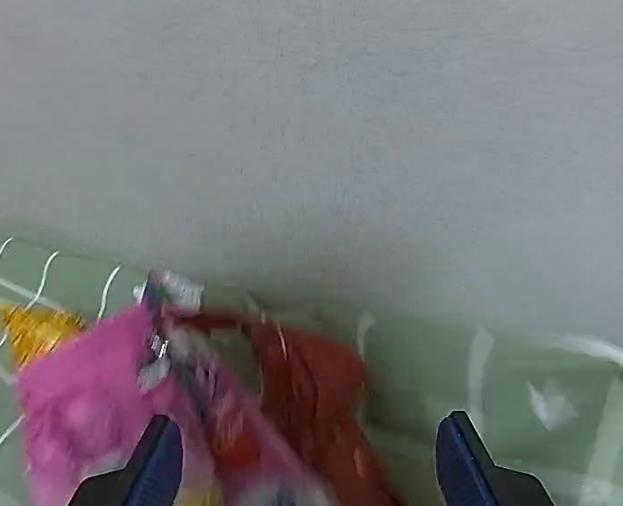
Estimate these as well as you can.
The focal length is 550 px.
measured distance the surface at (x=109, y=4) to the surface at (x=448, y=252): 15 centimetres.
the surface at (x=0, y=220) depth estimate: 32 centimetres.
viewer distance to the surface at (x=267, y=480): 15 centimetres.
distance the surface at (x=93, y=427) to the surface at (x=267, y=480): 6 centimetres.
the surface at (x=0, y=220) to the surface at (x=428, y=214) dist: 28 centimetres.
